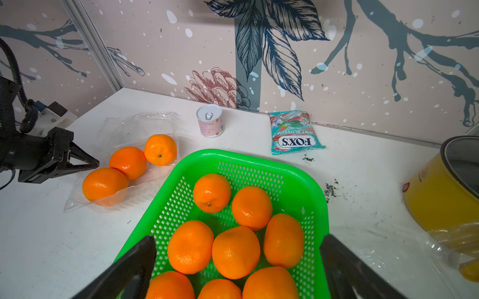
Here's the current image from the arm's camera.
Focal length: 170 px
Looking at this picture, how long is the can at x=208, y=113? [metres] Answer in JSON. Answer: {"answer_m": 0.093}
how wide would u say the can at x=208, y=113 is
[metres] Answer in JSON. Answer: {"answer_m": 0.066}
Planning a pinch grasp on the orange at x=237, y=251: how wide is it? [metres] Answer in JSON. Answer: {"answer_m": 0.073}
